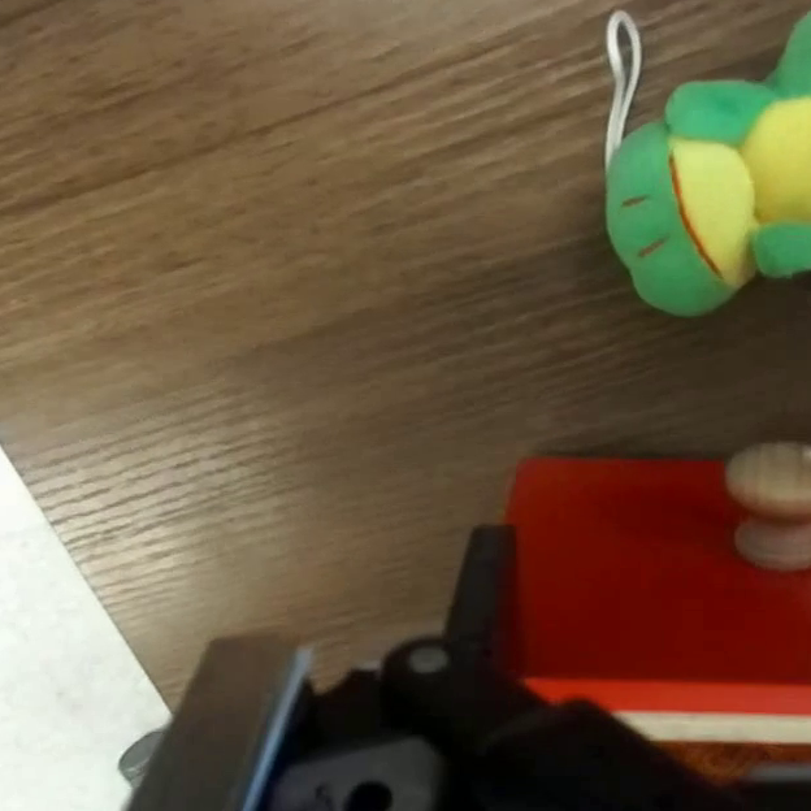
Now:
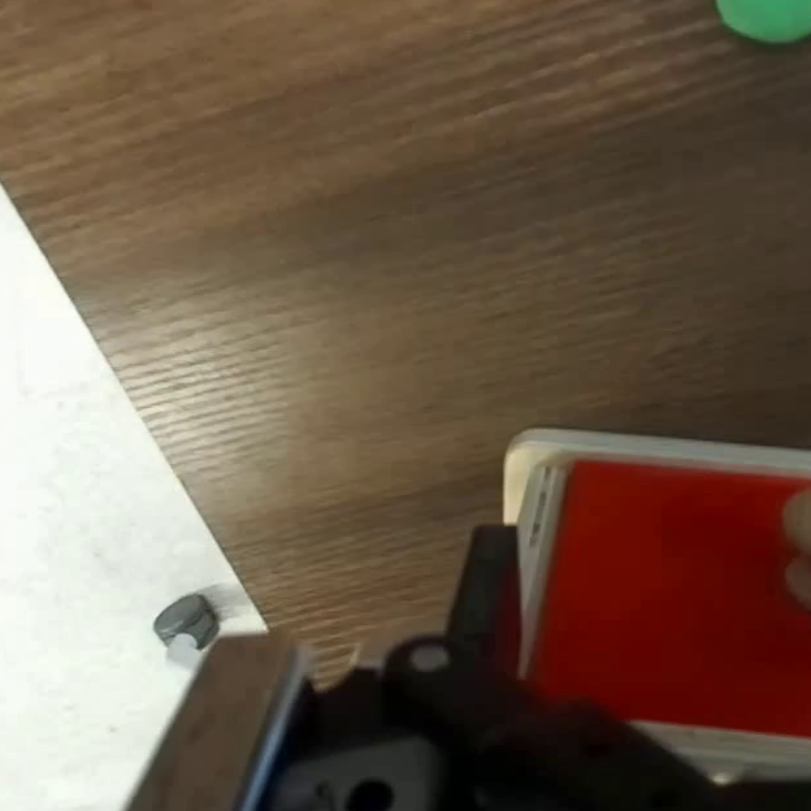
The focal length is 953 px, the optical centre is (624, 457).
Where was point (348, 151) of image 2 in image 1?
[314, 395]
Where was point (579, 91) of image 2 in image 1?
[518, 342]
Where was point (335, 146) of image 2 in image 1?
[302, 391]
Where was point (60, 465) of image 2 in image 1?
[23, 605]
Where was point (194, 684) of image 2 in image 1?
on the gripper
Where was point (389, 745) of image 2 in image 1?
on the gripper
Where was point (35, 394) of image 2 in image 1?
out of view
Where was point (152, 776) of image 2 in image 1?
on the gripper
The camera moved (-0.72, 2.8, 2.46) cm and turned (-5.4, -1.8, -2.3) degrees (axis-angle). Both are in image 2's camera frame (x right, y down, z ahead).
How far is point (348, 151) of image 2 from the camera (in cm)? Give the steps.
Match in image 1: (314, 395)
Lens distortion: small
With the camera's turn undone = (314, 395) rotated by (5.4, 1.8, 2.3) degrees = (348, 293)
Parallax in y = 293 - 151 = 142 px
Pixels from centre = 293 - 457 = -164 px
Depth = (focal length × move down - pixels from centre × move ahead) / parallax = (953 × 2.8 - (-164) × 2.46) / 142 = (2668.4 - (-403.44)) / 142 = 3071.84 / 142 = 21.6 cm
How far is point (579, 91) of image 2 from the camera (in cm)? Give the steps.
Match in image 1: (518, 342)
Lens distortion: small
With the camera's turn undone = (518, 342) rotated by (5.4, 1.8, 2.3) degrees = (553, 246)
Parallax in y = 246 - 91 = 155 px
Pixels from centre = 246 - 457 = -211 px
Depth = (focal length × move down - pixels from centre × move ahead) / parallax = (953 × 2.8 - (-211) × 2.46) / 155 = (2668.4 - (-519.06)) / 155 = 3187.46 / 155 = 20.6 cm
